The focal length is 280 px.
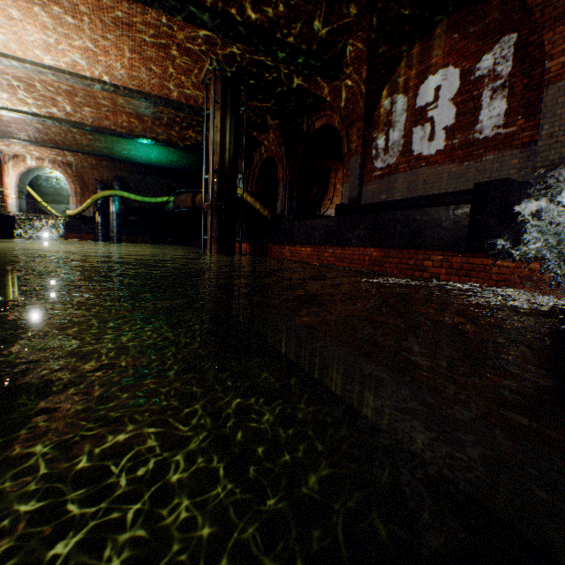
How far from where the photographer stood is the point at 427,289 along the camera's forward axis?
15.6 ft

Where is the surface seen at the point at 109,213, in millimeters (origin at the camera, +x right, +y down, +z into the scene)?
(-13538, -5408, 22047)

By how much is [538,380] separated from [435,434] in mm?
1860

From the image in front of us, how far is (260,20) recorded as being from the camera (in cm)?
668

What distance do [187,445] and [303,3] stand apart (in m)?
10.3

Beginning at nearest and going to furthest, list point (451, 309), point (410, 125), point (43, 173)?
point (451, 309) → point (410, 125) → point (43, 173)

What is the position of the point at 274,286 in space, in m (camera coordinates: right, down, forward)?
(-0.26, 0.14, 9.77)

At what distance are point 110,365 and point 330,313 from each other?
8.23 m

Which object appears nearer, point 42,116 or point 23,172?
point 42,116

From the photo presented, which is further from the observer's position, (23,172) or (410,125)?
(23,172)

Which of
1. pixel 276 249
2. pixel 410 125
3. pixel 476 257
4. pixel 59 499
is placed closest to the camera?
pixel 476 257

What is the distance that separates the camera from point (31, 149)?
19.1 metres

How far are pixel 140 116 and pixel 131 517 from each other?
1478cm

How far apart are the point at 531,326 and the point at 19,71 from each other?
1575cm

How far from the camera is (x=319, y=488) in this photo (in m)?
5.00

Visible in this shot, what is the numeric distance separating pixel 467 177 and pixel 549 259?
12.2 feet

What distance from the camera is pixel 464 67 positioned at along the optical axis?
6332 mm

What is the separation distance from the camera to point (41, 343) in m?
11.0

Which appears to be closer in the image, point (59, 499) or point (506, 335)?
point (506, 335)

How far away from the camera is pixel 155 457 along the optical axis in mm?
5996

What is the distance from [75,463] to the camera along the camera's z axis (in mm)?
5680

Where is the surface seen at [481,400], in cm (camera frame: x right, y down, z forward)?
(284, 168, 404)

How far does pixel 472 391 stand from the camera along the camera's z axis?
163 inches
